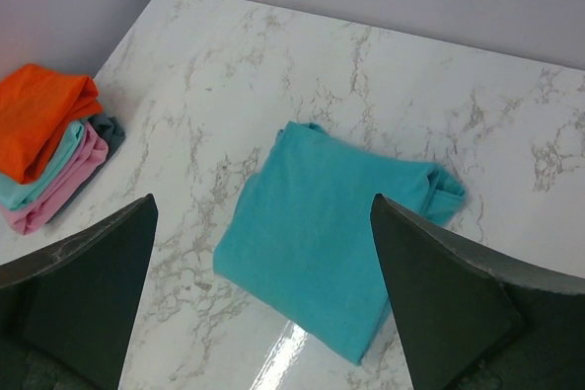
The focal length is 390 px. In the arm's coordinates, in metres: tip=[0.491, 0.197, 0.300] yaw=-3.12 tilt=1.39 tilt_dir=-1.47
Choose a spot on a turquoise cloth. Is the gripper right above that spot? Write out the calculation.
Turquoise cloth: pixel (296, 246)
Where the gripper would land: (374, 297)
Gap right in the image ≈ -0.074 m
Gap up in the image ≈ 0.056 m
Image right, in the arm's axes = (cos(yaw), sin(yaw)) = (cos(-3.12), sin(-3.12)) = (-1.000, -0.022)
Image up, in the arm's axes = (-sin(yaw), cos(yaw)) = (0.022, -1.000)
Move = gap right · image right + gap up · image up = -0.074 · (-1.000, -0.022) + 0.056 · (0.022, -1.000) = (0.075, -0.054) m
Target = tip + move = (0.491, 0.197) + (0.075, -0.054) = (0.566, 0.143) m
Length of the move = √(0.075² + (-0.054)²) = 0.092 m
Lined up (within 0.02 m)? 0.092 ≥ 0.02, so no
